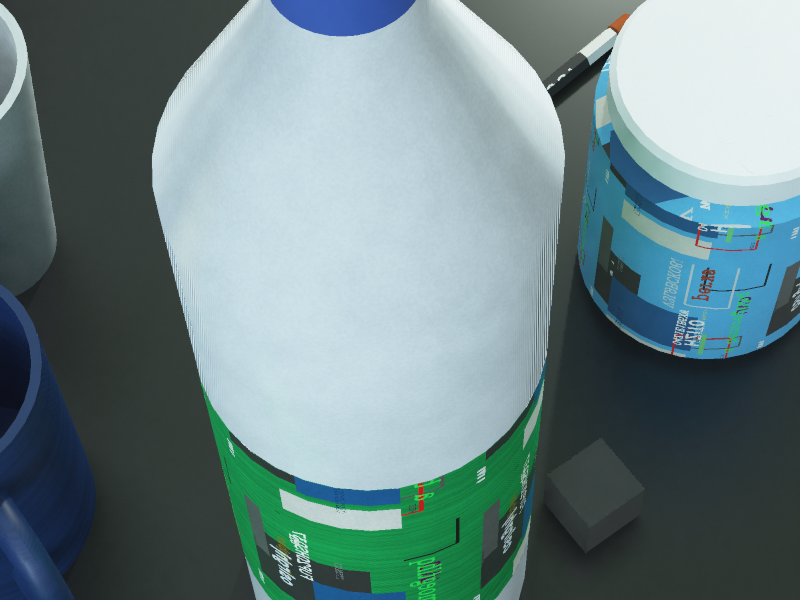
Prompt: Let me know the depth of the block at column 593, row 494. Measure in cm. Tell me briefly.
Response: Its depth is about 60.0cm.

Prompt: If you stretched a string from the block at column 593, row 494 straight to point column 45, row 464, how long would it be? Measure in cm. Tell me briefly.
Response: 16.8cm

Prompt: From the camera, how far is point column 409, row 13? Measure in cm. Tell me briefly.
Response: The depth is 35.3cm.

Prompt: Determine whether point column 9, row 274 is positioned farther from the camera than point column 45, row 464. Return a boolean.
Response: true

